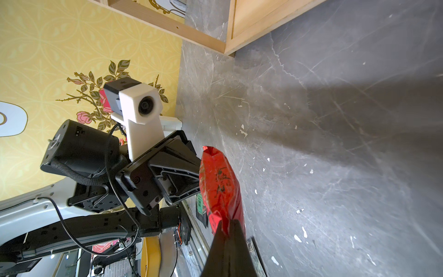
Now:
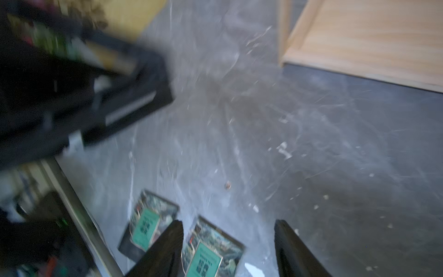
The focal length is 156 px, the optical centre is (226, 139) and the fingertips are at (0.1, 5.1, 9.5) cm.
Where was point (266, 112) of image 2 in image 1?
[231, 104]
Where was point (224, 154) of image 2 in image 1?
[219, 148]
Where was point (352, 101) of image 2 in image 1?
[278, 57]
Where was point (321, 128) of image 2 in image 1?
[260, 99]
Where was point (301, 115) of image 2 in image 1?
[248, 94]
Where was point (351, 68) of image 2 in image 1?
[259, 32]
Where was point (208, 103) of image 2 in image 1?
[208, 115]
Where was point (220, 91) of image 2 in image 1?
[210, 102]
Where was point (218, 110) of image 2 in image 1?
[212, 118]
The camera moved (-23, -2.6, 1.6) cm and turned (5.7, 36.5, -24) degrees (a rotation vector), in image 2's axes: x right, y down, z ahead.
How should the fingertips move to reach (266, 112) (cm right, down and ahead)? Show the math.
In image 1: (231, 104)
Lens distortion: small
Corrected for the turn = (231, 104) rotated by (-5.7, -36.5, 24) degrees = (137, 98)
Parallax in x = 137 - 266 = -129 px
Pixels from centre = 137 - 226 = -89 px
Depth = (focal length * move right - pixels from centre * move ahead) / parallax = (156 * (-23) - (-89) * 1.6) / (-129) = (-3588 - (-142.4)) / (-129) = -3445.6 / (-129) = 26.7 cm
Right of the camera: about 6.9 cm
Down from the camera: about -4.3 cm
Offset = (right, down, depth) - fingertips = (6.9, -4.3, 26.7) - (0.1, 5.1, 9.5) = (6.8, -9.4, 17.2) cm
Is that point where the fingertips would close? no
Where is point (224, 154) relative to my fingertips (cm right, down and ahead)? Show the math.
In image 1: (219, 148)
Lens distortion: small
Corrected for the turn = (219, 148) rotated by (-5.7, -36.5, 24) degrees = (94, 138)
Parallax in x = 94 - 224 = -130 px
Pixels from centre = 94 - 226 = -132 px
Depth = (focal length * move right - pixels from centre * move ahead) / parallax = (156 * (-23) - (-132) * 1.6) / (-130) = (-3588 - (-211.2)) / (-130) = -3376.8 / (-130) = 26.0 cm
Right of the camera: about -0.2 cm
Down from the camera: about 2.4 cm
Offset = (right, down, depth) - fingertips = (-0.2, 2.4, 26.0) - (0.1, 5.1, 9.5) = (-0.3, -2.7, 16.5) cm
Is that point where the fingertips would close? no
